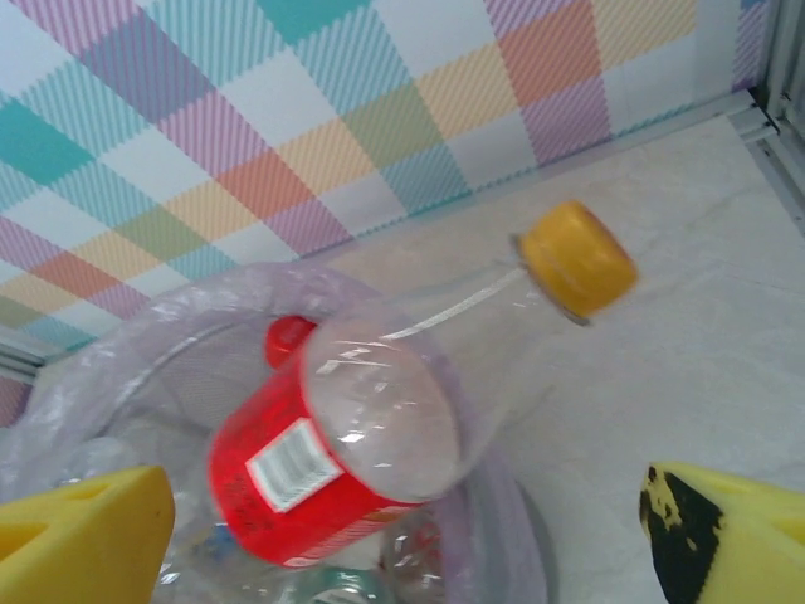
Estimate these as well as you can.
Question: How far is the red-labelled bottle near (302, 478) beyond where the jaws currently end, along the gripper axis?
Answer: ~1.8 inches.

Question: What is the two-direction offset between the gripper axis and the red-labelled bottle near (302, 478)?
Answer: Left 1.2 inches, down 1.8 inches.

